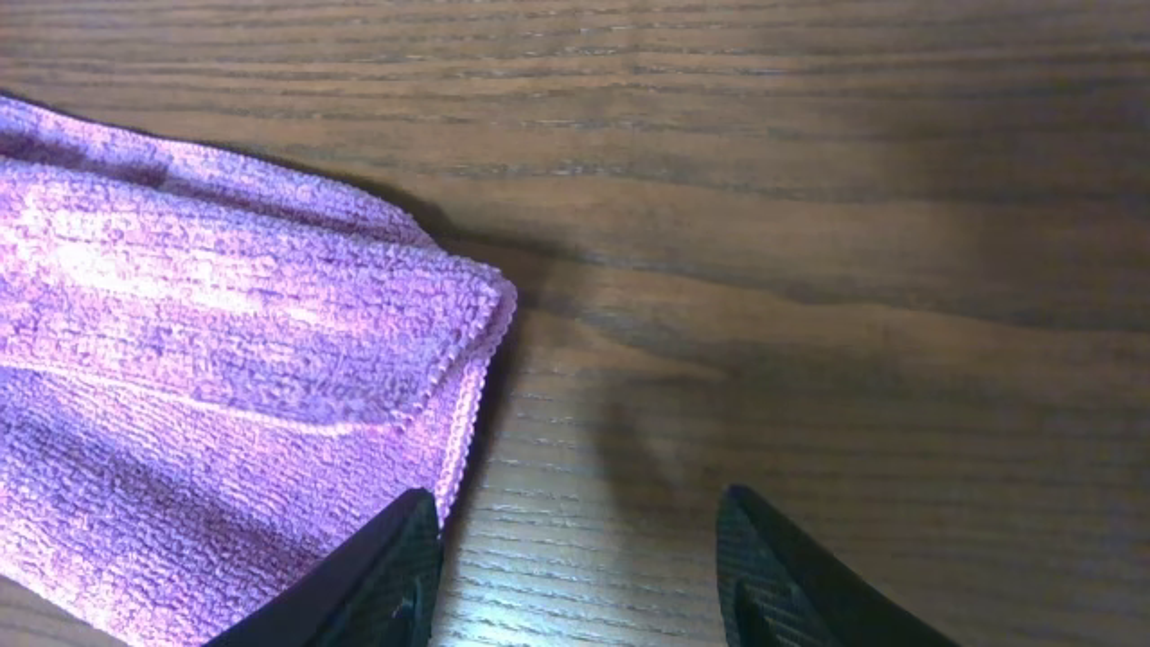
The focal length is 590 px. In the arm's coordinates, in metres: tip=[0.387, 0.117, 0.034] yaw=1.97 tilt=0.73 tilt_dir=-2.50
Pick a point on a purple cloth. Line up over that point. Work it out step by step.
Purple cloth: at (248, 331)
Spot straight below the gripper: (608, 520)
Error right in the image ≈ -0.090 m
Error up in the image ≈ 0.046 m
Image right, in the arm's axes = (cos(yaw), sin(yaw)) = (cos(1.97), sin(1.97)) = (-0.389, 0.921)
Image up, in the arm's axes = (-sin(yaw), cos(yaw)) = (-0.921, -0.389)
Move = error right × image right + error up × image up = -0.090 × (-0.389, 0.921) + 0.046 × (-0.921, -0.389) = (-0.007, -0.101) m
Goal = tip + move = (0.387, 0.117) + (-0.007, -0.101) = (0.380, 0.016) m
Distance to move = √((-0.007)² + (-0.101)²) = 0.101 m
Already lined up (within 0.02 m)? 0.101 ≥ 0.02, so no
